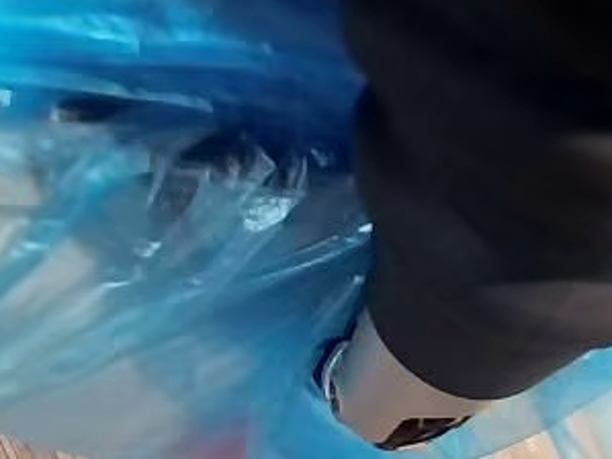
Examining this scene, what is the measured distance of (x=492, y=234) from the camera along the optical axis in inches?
3.00

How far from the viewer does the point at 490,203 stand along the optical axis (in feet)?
0.239

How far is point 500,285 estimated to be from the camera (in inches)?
3.28

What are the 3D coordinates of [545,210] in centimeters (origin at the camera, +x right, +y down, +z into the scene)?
(2.7, -0.2, 6.8)

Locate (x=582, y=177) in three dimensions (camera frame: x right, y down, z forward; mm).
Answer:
(29, -6, 63)

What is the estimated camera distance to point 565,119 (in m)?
0.062

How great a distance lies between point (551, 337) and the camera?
8.9 cm

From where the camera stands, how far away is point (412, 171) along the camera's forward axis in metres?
0.080

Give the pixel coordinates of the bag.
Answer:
[93, 283]

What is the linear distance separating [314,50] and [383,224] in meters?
0.029

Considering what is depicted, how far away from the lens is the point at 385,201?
0.088 m

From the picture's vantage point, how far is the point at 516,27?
0.057m

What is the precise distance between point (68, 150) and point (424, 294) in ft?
0.218
